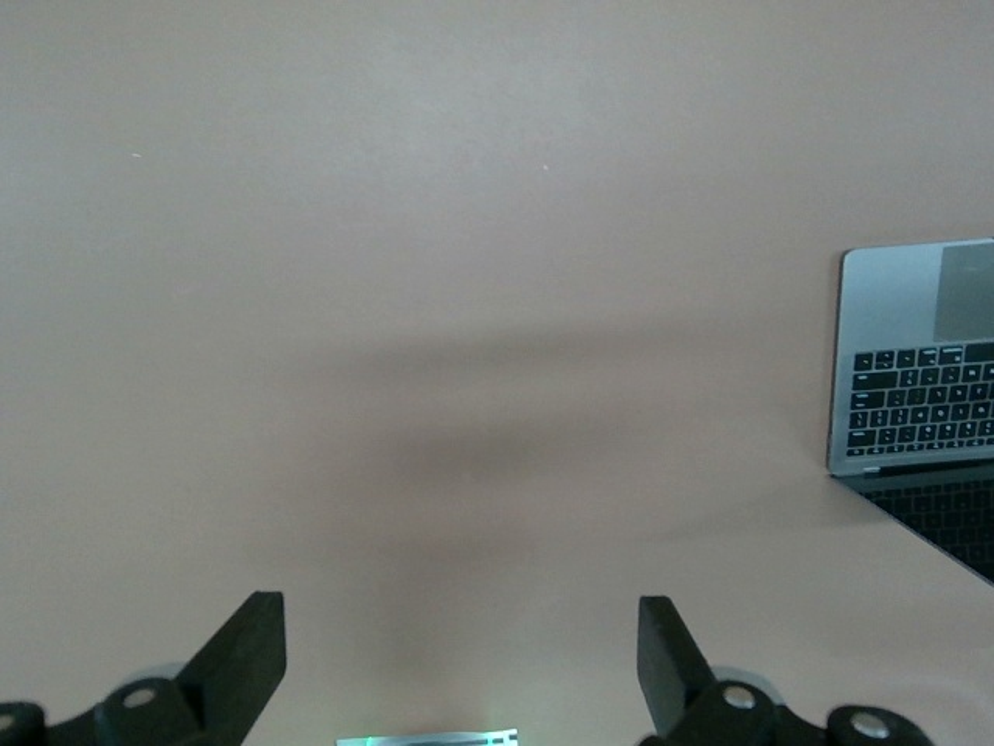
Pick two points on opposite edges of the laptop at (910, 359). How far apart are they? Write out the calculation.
True size ~ 23.7 cm
Endpoints: (910, 244), (910, 529)
Apparent size = 529 - 244 = 285 px
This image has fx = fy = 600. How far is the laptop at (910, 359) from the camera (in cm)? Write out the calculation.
Distance = focal length * true size / apparent size = 600 * 23.7 / 285 = 49.9 cm
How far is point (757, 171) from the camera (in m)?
0.494
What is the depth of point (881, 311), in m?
0.520
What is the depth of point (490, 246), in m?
0.506
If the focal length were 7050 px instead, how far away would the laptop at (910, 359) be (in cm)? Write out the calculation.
Distance = focal length * true size / apparent size = 7050 * 23.7 / 285 = 586.3 cm
